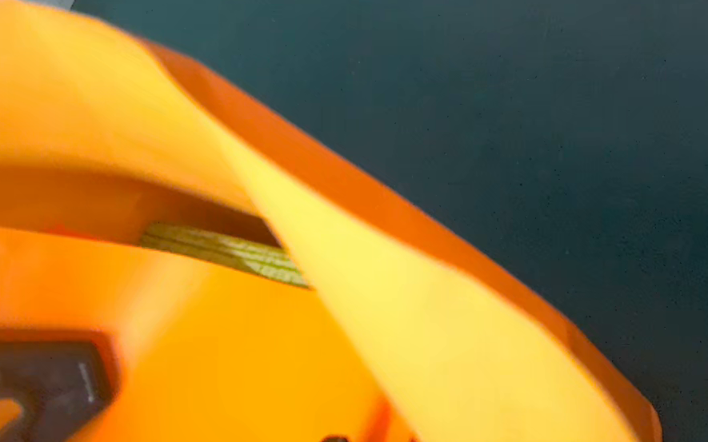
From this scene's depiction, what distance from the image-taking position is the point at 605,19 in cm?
23.8

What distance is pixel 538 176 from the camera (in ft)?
0.78

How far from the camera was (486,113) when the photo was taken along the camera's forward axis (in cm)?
26.4

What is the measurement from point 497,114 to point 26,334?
0.652 feet

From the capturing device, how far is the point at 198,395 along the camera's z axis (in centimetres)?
14.8

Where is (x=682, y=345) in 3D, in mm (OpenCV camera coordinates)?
(123, 44, 184)

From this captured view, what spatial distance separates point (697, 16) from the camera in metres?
0.21

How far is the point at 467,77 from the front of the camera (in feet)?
0.92

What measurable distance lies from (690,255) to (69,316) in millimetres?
201

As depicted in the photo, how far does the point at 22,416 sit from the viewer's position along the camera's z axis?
0.477 feet

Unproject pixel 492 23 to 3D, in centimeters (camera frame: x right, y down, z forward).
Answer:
(7.7, -10.2, 27.9)

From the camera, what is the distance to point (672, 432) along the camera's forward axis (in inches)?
7.10

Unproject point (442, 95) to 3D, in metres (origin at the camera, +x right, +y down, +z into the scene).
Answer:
(0.051, -0.065, 0.286)

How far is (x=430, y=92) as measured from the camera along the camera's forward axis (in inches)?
11.47
